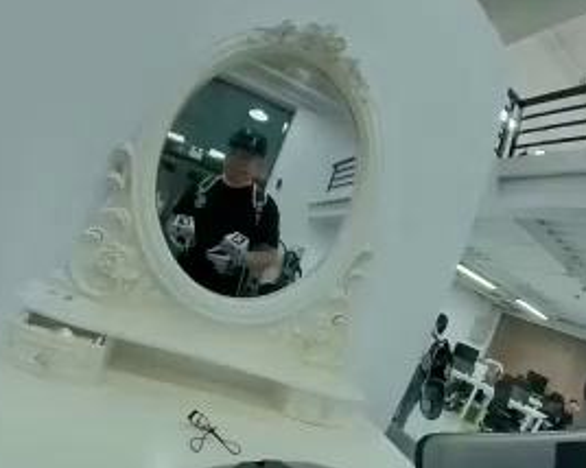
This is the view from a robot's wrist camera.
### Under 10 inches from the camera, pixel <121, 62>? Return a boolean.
false

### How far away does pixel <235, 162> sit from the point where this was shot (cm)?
74.2 centimeters

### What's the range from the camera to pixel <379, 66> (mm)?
826 millimeters

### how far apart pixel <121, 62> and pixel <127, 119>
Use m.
0.135 meters

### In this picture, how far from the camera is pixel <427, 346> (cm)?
96.7 centimeters

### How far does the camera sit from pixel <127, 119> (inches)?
25.8 inches

